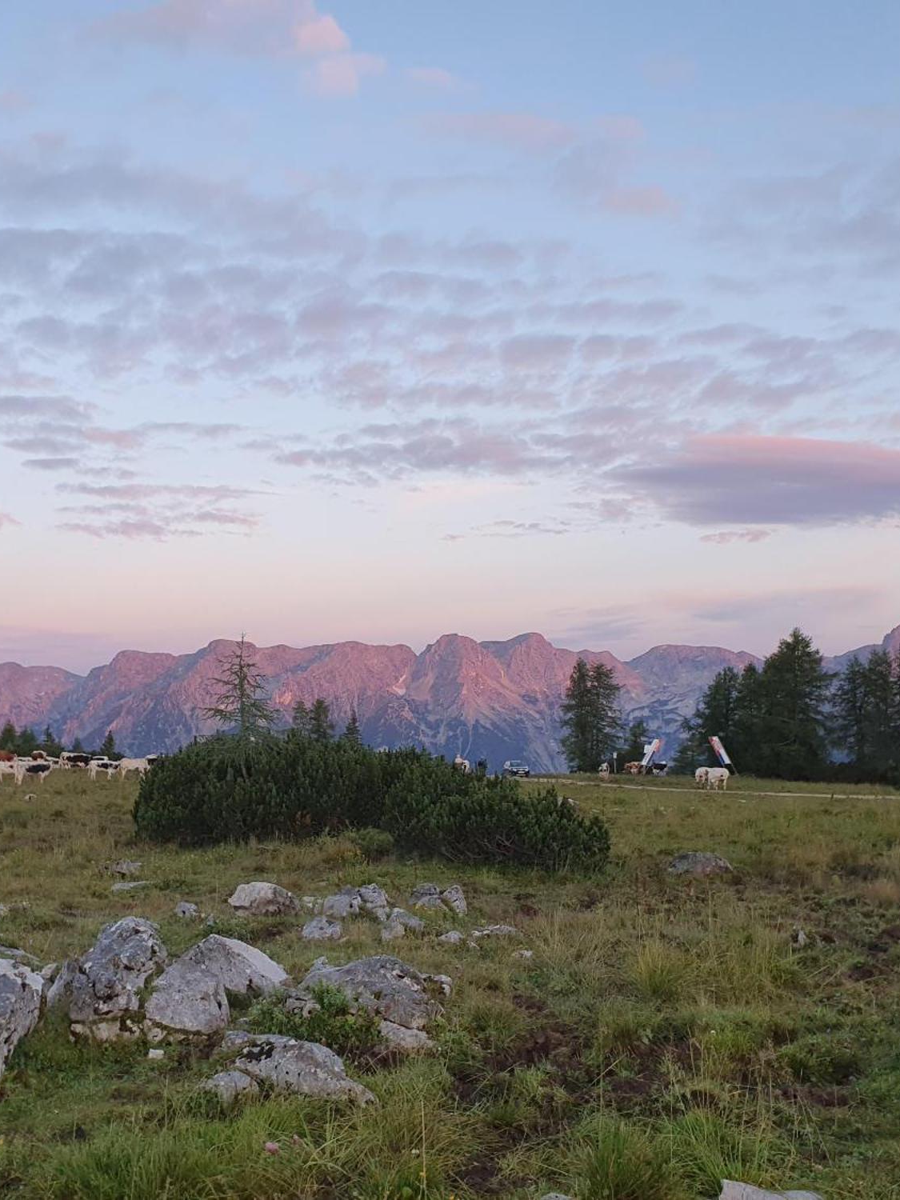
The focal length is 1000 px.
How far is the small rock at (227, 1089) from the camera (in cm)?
701.6
